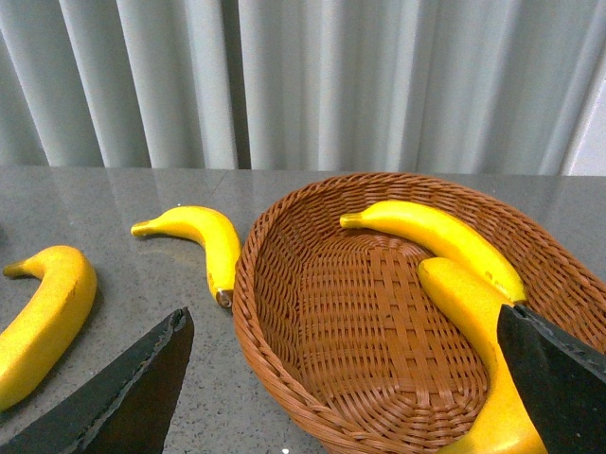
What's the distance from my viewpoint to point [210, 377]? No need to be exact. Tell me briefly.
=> 27 cm, roughly.
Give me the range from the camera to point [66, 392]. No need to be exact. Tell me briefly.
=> Estimated at 26 cm.
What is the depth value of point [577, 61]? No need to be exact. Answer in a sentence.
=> I'd say 54 cm.
